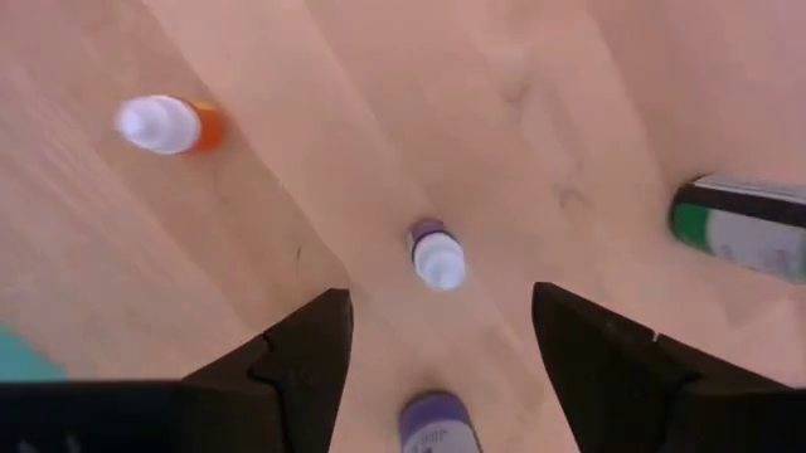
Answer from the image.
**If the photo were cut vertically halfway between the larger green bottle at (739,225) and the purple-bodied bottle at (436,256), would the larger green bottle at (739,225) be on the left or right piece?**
Right.

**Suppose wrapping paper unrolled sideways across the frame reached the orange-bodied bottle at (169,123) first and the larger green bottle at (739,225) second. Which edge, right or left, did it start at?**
Left.

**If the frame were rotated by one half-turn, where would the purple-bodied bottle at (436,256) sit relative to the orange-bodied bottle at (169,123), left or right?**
Left.

